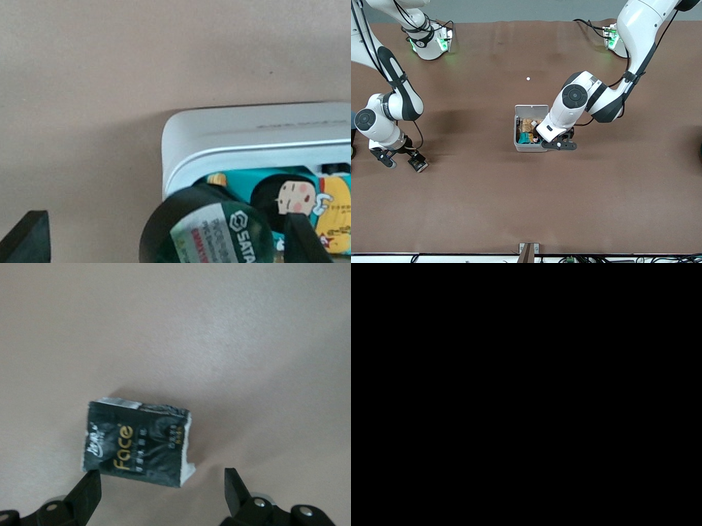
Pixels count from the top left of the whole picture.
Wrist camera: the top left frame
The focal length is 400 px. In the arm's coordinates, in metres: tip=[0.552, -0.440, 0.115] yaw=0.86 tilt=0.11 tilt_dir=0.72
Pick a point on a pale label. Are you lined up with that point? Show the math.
Pale label: pixel (209, 253)
Spot straight below the gripper: (166, 238)
Error right in the image ~ 0.015 m
Error up in the image ~ 0.002 m
Image right, in the arm's axes = (cos(yaw), sin(yaw)) = (cos(0.86), sin(0.86)) = (0.652, 0.758)
Image up, in the arm's axes = (-sin(yaw), cos(yaw)) = (-0.758, 0.652)
Move = error right * image right + error up * image up = 0.015 * (0.652, 0.758) + 0.002 * (-0.758, 0.652) = (0.008, 0.013) m
Target = tip + move = (0.552, -0.440) + (0.008, 0.013) = (0.560, -0.427) m
Length of the move = sqrt(0.008**2 + 0.013**2) = 0.015 m
Lined up (within 0.02 m)? 0.015 < 0.02, so yes
